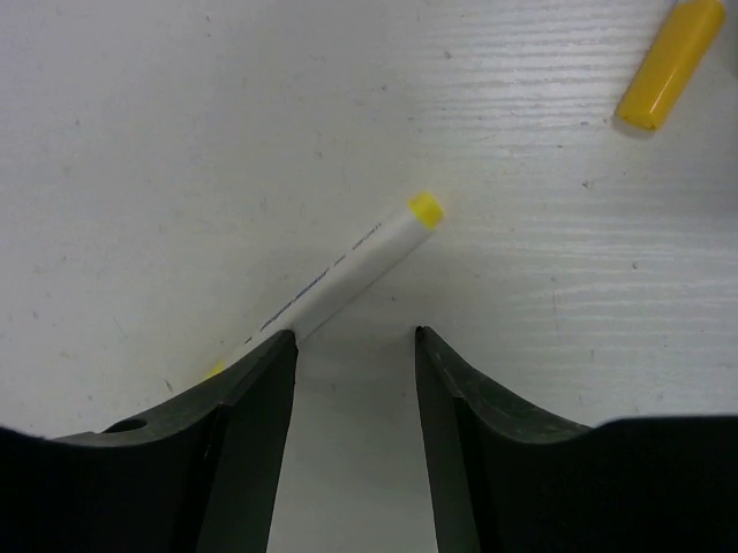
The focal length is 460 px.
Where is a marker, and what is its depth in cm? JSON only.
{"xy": [388, 242], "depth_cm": 14.8}
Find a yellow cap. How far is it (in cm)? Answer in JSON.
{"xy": [690, 28], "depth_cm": 11.5}
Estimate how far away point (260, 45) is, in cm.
14.6
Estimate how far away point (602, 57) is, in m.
0.13
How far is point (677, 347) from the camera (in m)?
0.14
